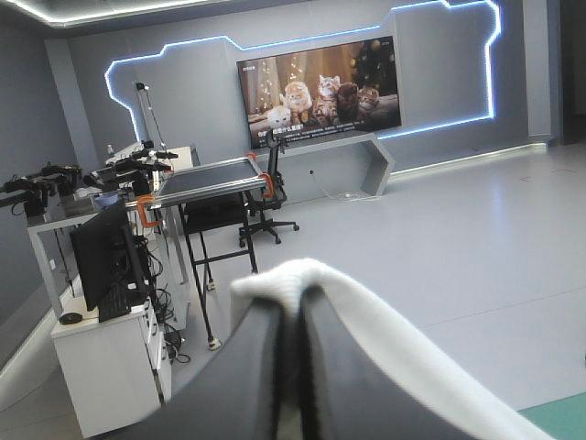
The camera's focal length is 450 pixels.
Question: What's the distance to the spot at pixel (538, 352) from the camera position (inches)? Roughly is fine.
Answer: Approx. 89 inches

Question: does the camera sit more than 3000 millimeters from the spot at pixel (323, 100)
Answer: Yes

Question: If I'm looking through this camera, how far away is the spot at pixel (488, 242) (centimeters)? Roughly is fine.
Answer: Approx. 362 centimeters

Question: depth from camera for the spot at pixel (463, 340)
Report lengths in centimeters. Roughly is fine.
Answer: Approx. 246 centimeters

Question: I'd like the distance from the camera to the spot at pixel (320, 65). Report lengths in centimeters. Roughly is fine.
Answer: Approx. 487 centimeters

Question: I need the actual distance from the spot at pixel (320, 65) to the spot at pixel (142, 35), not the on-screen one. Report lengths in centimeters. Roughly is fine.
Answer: Approx. 183 centimeters

